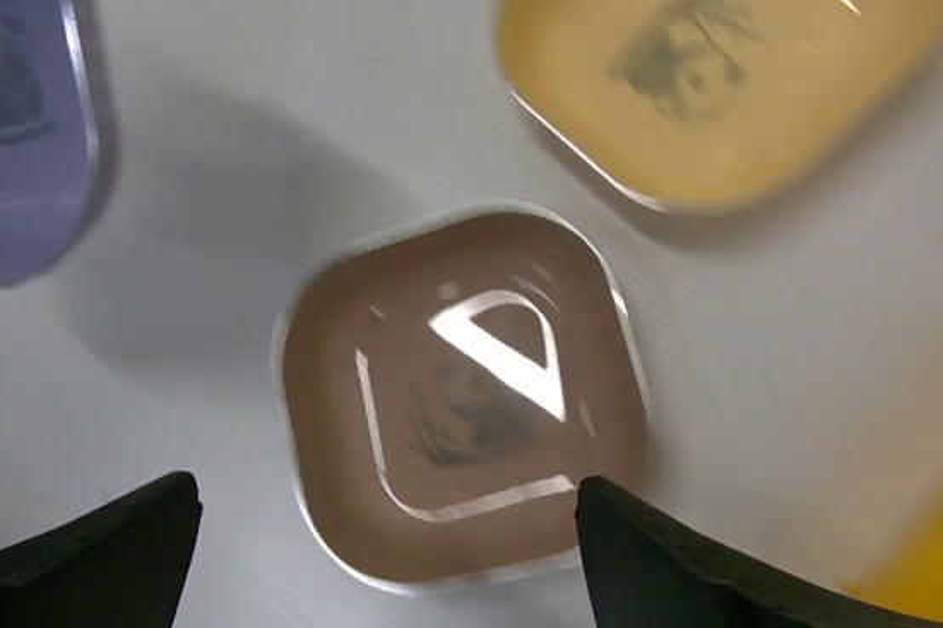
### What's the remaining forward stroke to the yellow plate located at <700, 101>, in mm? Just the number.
196

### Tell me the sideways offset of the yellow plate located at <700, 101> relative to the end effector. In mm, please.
right by 126

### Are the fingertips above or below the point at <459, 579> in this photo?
above

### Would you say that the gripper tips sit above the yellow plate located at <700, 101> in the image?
no

